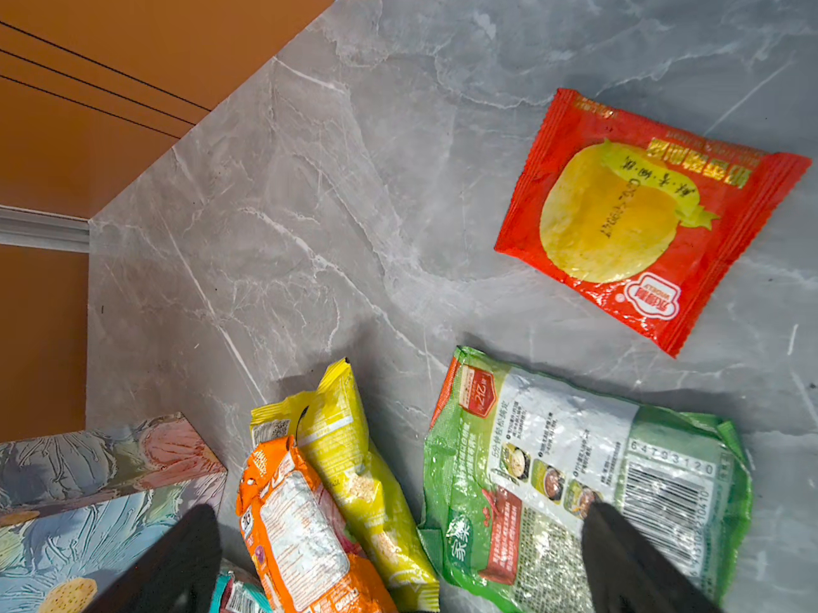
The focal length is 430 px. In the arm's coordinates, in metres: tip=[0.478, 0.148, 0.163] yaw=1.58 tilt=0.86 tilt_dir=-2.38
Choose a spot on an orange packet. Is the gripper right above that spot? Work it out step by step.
Orange packet: pixel (335, 612)
Spot straight below the gripper: (581, 433)
Error right in the image ≈ -0.128 m
Error up in the image ≈ -0.101 m
Image right, in the arm's axes = (cos(yaw), sin(yaw)) = (cos(1.58), sin(1.58)) = (-0.009, 1.000)
Image up, in the arm's axes = (-sin(yaw), cos(yaw)) = (-1.000, -0.009)
Move = error right × image right + error up × image up = -0.128 × (-0.009, 1.000) + (-0.101) × (-1.000, -0.009) = (0.102, -0.127) m
Goal = tip + move = (0.478, 0.148) + (0.102, -0.127) = (0.580, 0.021) m
Distance to move = √(0.102² + (-0.127)²) = 0.163 m
Lined up (within 0.02 m)? 0.163 ≥ 0.02, so no
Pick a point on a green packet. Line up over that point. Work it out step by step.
Green packet: pixel (538, 447)
Spot straight below the gripper: (581, 433)
Error right in the image ≈ -0.022 m
Error up in the image ≈ -0.010 m
Image right, in the arm's axes = (cos(yaw), sin(yaw)) = (cos(1.58), sin(1.58)) = (-0.009, 1.000)
Image up, in the arm's axes = (-sin(yaw), cos(yaw)) = (-1.000, -0.009)
Move = error right × image right + error up × image up = -0.022 × (-0.009, 1.000) + (-0.010) × (-1.000, -0.009) = (0.010, -0.022) m
Goal = tip + move = (0.478, 0.148) + (0.010, -0.022) = (0.488, 0.126) m
Distance to move = √(0.010² + (-0.022)²) = 0.024 m
Lined up before moving (within 0.02 m)? 0.024 ≥ 0.02, so no
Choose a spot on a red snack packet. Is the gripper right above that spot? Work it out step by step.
Red snack packet: pixel (643, 205)
Spot straight below the gripper: (581, 433)
Error right in the image ≈ 0.031 m
Error up in the image ≈ 0.096 m
Image right, in the arm's axes = (cos(yaw), sin(yaw)) = (cos(1.58), sin(1.58)) = (-0.009, 1.000)
Image up, in the arm's axes = (-sin(yaw), cos(yaw)) = (-1.000, -0.009)
Move = error right × image right + error up × image up = 0.031 × (-0.009, 1.000) + 0.096 × (-1.000, -0.009) = (-0.096, 0.030) m
Goal = tip + move = (0.478, 0.148) + (-0.096, 0.030) = (0.382, 0.178) m
Distance to move = √((-0.096)² + 0.030²) = 0.101 m
Lined up (within 0.02 m)? 0.101 ≥ 0.02, so no
